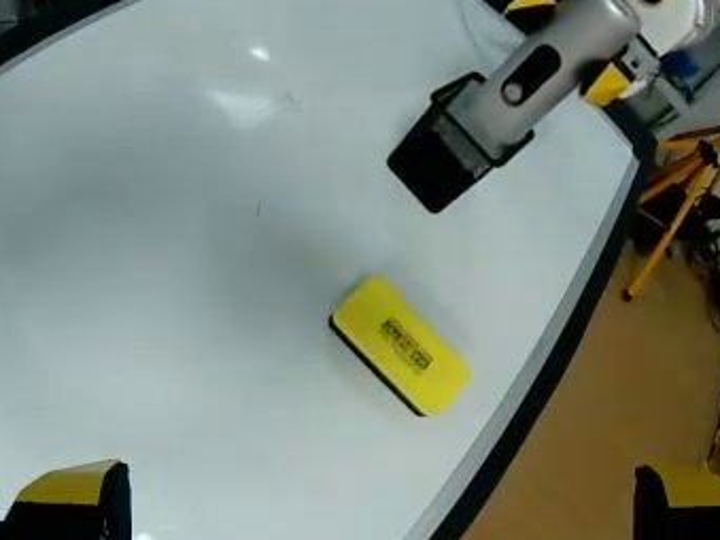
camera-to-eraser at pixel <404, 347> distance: 32.4 centimeters
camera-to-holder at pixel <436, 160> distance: 37.0 centimeters
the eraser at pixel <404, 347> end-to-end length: 11.2 centimeters
